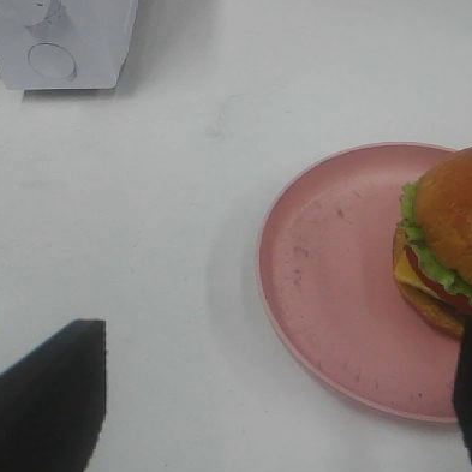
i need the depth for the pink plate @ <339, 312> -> 38.0 centimetres
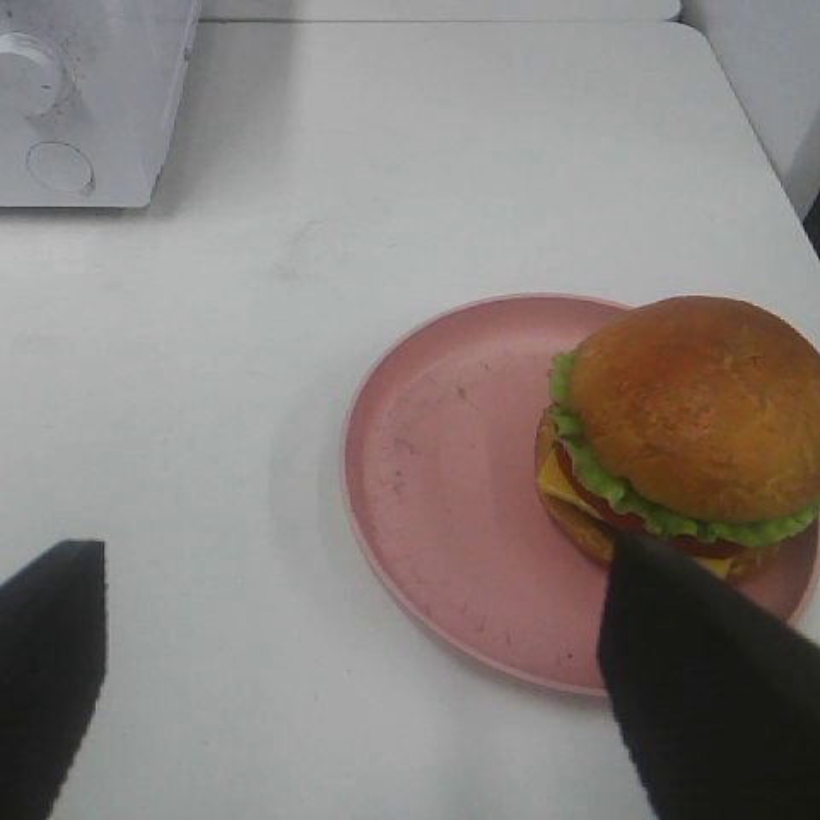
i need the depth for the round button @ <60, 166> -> 49.1 centimetres
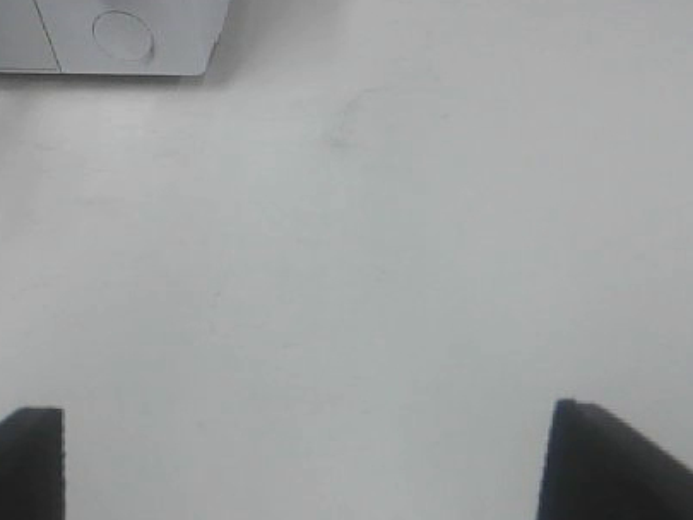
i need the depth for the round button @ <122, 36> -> 50.9 centimetres
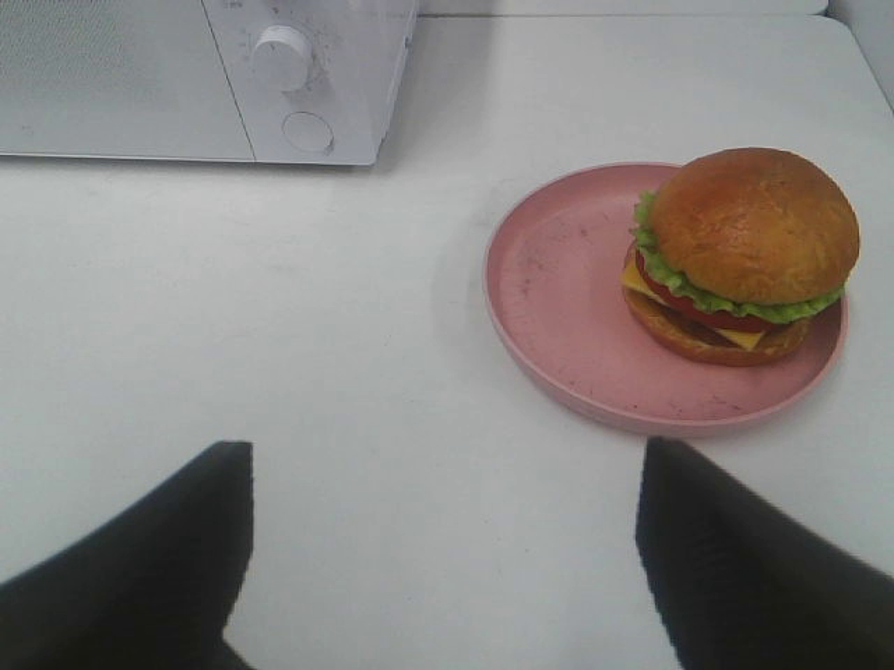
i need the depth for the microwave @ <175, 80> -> 48.6 centimetres
